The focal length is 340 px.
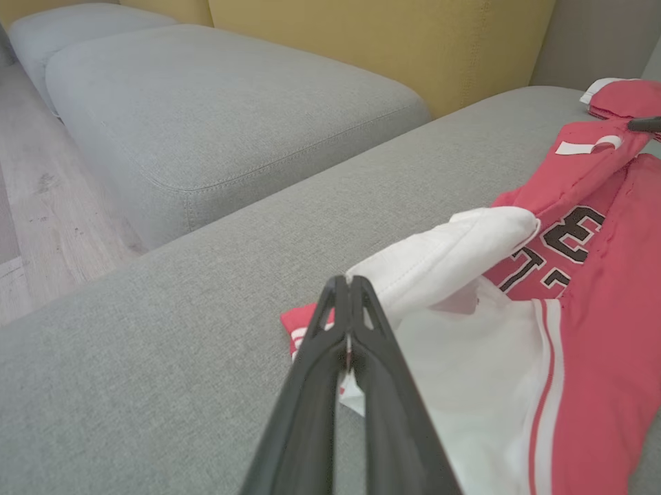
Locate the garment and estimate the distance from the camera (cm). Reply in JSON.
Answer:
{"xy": [624, 309], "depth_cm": 20.1}

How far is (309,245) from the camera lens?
28.7cm

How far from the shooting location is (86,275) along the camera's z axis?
82.6 centimetres

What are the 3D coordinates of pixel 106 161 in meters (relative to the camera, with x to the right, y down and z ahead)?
(-0.402, -0.154, 0.620)

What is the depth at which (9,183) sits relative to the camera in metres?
1.174

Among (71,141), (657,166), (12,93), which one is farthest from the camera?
(12,93)

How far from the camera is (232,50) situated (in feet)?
2.760

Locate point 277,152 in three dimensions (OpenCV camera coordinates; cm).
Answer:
(-7.7, -13.8, 50.2)

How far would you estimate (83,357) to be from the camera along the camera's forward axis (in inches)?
8.92

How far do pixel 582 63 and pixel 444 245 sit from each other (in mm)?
882

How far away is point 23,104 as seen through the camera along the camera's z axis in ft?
5.819

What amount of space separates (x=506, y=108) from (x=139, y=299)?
1.777ft

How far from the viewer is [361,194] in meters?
0.343

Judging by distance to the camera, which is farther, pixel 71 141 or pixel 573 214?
pixel 71 141

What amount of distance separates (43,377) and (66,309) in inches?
2.65

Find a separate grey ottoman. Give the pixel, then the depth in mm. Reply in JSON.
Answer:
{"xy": [217, 117], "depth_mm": 546}

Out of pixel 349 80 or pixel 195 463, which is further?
pixel 349 80

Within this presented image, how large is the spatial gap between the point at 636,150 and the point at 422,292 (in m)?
0.350

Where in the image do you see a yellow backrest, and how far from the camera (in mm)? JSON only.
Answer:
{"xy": [390, 41], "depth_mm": 729}

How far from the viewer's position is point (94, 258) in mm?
873
